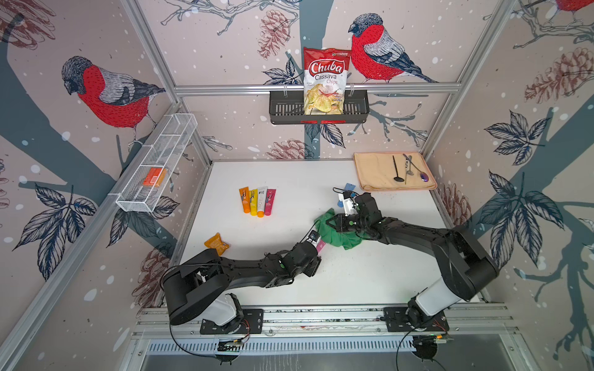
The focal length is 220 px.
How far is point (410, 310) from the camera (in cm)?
66.9
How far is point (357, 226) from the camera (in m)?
0.777
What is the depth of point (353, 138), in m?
1.196
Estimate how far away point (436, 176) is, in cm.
116.7
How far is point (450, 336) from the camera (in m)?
0.710
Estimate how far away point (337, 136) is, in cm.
119.8
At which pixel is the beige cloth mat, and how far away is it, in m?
(377, 171), 1.178 m
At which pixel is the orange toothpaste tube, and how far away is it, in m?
(244, 192), 1.087 m
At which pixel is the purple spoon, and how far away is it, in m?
(424, 177), 1.139 m
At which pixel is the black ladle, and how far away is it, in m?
(397, 178), 1.151 m
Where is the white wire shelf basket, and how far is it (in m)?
(174, 132), 0.912 m
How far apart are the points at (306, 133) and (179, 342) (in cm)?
97.7
